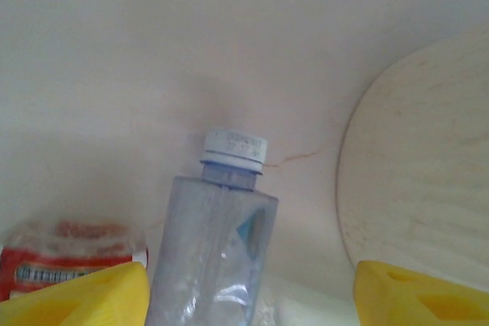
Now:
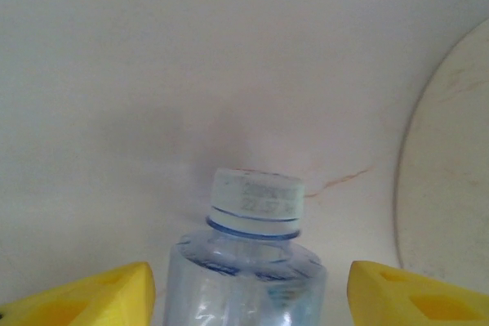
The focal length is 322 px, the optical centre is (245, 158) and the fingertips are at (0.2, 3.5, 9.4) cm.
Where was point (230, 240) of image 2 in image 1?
[216, 171]
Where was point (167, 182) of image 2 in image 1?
[172, 140]
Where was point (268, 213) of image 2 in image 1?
[242, 153]
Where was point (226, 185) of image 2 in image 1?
[216, 134]
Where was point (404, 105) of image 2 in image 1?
[346, 108]
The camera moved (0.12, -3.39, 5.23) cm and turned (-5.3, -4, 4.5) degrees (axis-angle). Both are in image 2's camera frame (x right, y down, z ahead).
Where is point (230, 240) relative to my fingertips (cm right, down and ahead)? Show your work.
In image 1: (216, 171)
Lens distortion: small
Without the rotation = (216, 171) rotated by (5.3, 4, -4.5) degrees = (238, 143)
Parallax in y = 143 - 240 = -97 px
Pixels from centre = 143 - 158 = -15 px
Depth = (focal length * move down - pixels from centre * move ahead) / parallax = (322 * (-3.39) - (-15) * 5.23) / (-97) = (-1091.58 - (-78.45)) / (-97) = -1013.13 / (-97) = 10.4 cm
Right of the camera = (x - centre x) * depth / focal length = (230 - 245) * 10.4 / 322 = -0.5 cm
Down from the camera = (y - centre y) * depth / focal length = (240 - 158) * 10.4 / 322 = 2.6 cm
Offset = (right, down, depth) - fingertips = (-0.5, 2.6, 10.4) - (0.2, 3.5, 9.4) = (-0.7, -0.9, 1.0) cm
Between the fingers? maybe
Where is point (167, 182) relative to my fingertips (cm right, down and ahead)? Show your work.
In image 1: (172, 140)
Lens distortion: small
Without the rotation = (172, 140) rotated by (5.3, 4, -4.5) degrees = (192, 115)
Parallax in y = 115 - 182 = -67 px
Pixels from centre = 115 - 158 = -43 px
Depth = (focal length * move down - pixels from centre * move ahead) / parallax = (322 * (-3.39) - (-43) * 5.23) / (-67) = (-1091.58 - (-224.89)) / (-67) = -866.69 / (-67) = 12.9 cm
Right of the camera = (x - centre x) * depth / focal length = (167 - 245) * 12.9 / 322 = -3.1 cm
Down from the camera = (y - centre y) * depth / focal length = (182 - 158) * 12.9 / 322 = 1.0 cm
Offset = (right, down, depth) - fingertips = (-3.1, 1.0, 12.9) - (0.2, 3.5, 9.4) = (-3.3, -2.5, 3.5) cm
Between the fingers? no
